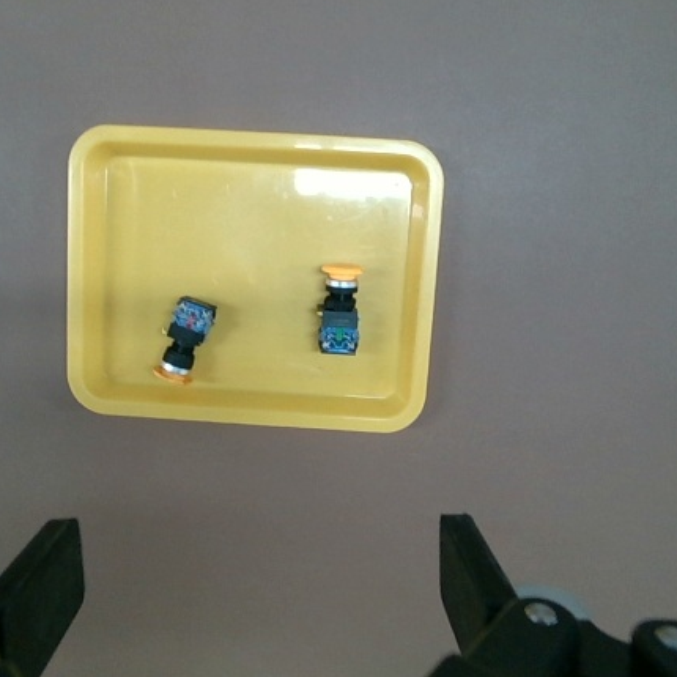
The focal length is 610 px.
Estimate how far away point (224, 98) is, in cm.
55.2
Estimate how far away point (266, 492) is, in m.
0.600
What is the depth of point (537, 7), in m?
0.530
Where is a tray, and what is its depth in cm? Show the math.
Pixel: (229, 219)
Opposite edges: (68, 266), (434, 288)
Size in pixels = √((434 - 68)² + (288 - 266)²) = 367 px
Real size ≈ 33.1 cm
Distance = focal length × real size / size in pixels = 610 × 33.1 / 367 = 55.0 cm
